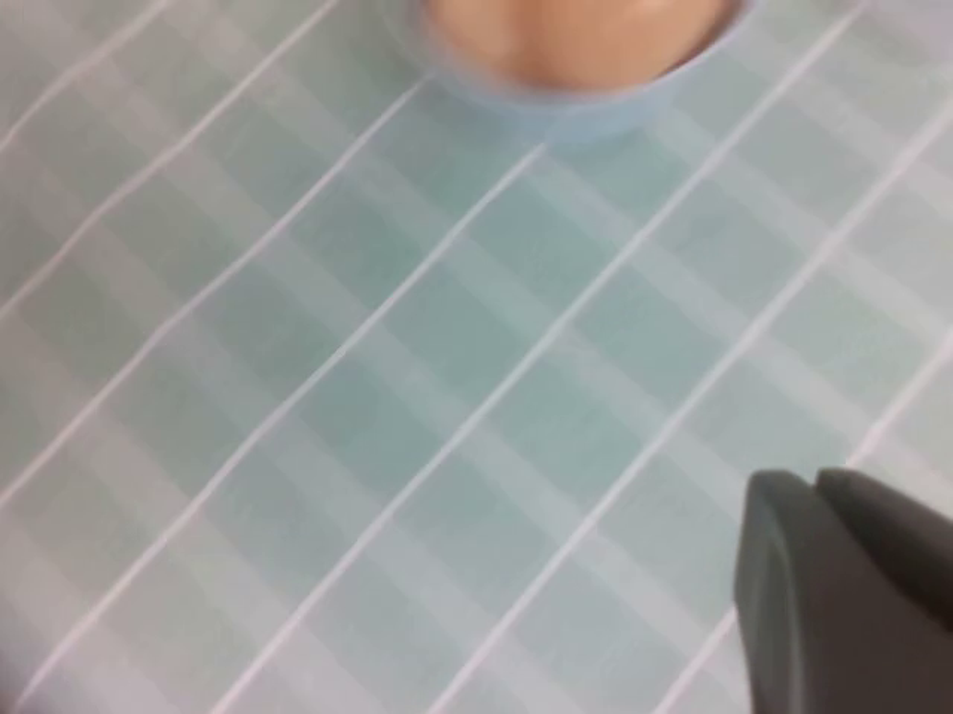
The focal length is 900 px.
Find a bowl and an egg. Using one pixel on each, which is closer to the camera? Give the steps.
Bowl: at (551, 115), depth: about 27.3 cm
Egg: at (584, 45), depth: about 24.4 cm
Depths: 24.4 < 27.3
Answer: egg
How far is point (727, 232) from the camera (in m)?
0.297
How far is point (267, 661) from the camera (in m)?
0.267
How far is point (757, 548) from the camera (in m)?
0.111
